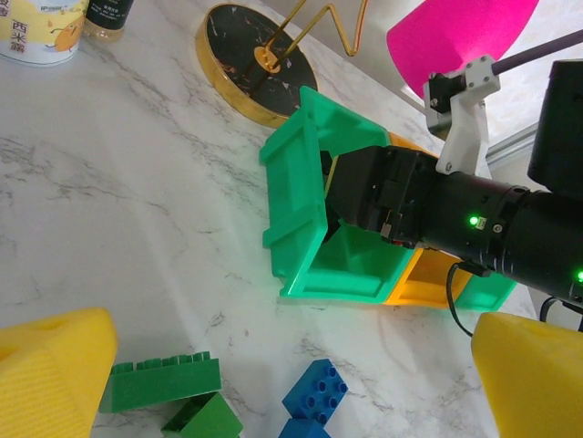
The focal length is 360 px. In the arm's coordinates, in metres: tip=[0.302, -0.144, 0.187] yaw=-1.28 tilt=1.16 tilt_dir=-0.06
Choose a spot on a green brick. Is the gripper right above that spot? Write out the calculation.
Green brick: at (164, 383)
Spot straight below the gripper: (130, 373)
Offset right in the image ~ 0.019 m
Offset up in the image ~ -0.004 m
Image right, in the arm's axes = (cos(yaw), sin(yaw)) = (cos(-1.28), sin(-1.28)) = (0.287, -0.958)
Image up, in the arm's axes = (-sin(yaw), cos(yaw)) = (0.958, 0.287)
Move = offset right * image right + offset up * image up = 0.019 * (0.287, -0.958) + (-0.004) * (0.958, 0.287) = (0.002, -0.019) m
Target = tip + move = (0.302, -0.144) + (0.002, -0.019) = (0.304, -0.163) m
Distance to move = sqrt(0.002**2 + (-0.019)**2) = 0.019 m
Lined up (within 0.02 m)? 0.019 < 0.02, so yes
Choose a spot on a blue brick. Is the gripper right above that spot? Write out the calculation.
Blue brick: at (315, 391)
Spot straight below the gripper: (130, 373)
Offset right in the image ~ 0.142 m
Offset up in the image ~ 0.000 m
Image right, in the arm's axes = (cos(yaw), sin(yaw)) = (cos(-1.28), sin(-1.28)) = (0.287, -0.958)
Image up, in the arm's axes = (-sin(yaw), cos(yaw)) = (0.958, 0.287)
Move = offset right * image right + offset up * image up = 0.142 * (0.287, -0.958) + 0.000 * (0.958, 0.287) = (0.041, -0.136) m
Target = tip + move = (0.302, -0.144) + (0.041, -0.136) = (0.343, -0.280) m
Distance to move = sqrt(0.041**2 + (-0.136)**2) = 0.142 m
Lined up (within 0.02 m)? 0.142 >= 0.02, so no
